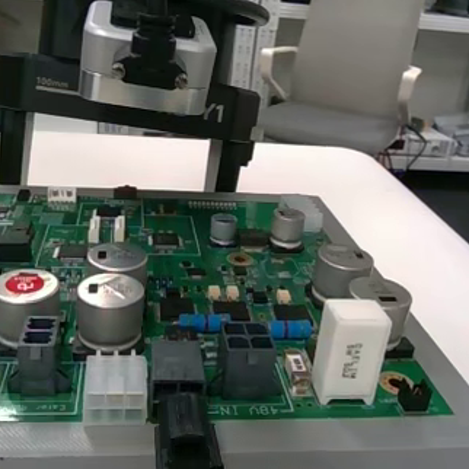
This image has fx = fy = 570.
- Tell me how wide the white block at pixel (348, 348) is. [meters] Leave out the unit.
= 0.016
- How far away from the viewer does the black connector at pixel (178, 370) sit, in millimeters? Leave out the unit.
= 129
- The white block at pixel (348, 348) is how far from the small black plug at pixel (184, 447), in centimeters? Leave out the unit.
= 4.7
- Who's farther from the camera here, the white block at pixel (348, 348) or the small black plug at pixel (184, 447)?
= white block
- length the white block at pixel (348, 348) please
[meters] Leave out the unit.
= 0.025
